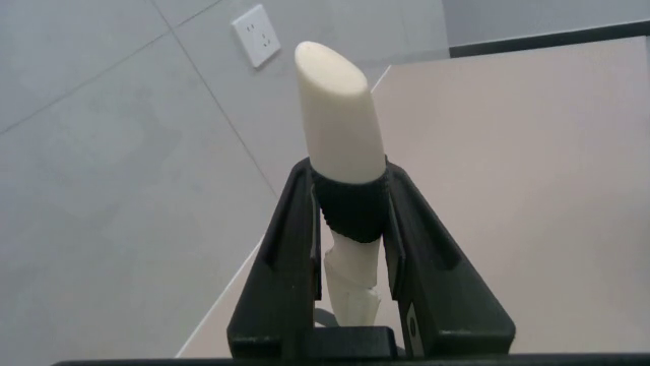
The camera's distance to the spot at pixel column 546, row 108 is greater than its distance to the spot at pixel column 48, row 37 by 0.288 metres.
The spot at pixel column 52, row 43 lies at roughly 0.383 metres from the camera.
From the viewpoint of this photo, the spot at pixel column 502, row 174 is 0.584 metres away.
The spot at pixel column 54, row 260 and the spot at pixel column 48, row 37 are 0.268 metres apart.
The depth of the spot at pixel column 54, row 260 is 0.408 metres.
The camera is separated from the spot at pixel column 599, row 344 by 0.359 metres.
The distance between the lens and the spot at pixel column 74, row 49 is 0.400 metres.
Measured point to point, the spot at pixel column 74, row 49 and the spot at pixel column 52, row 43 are 0.022 metres apart.
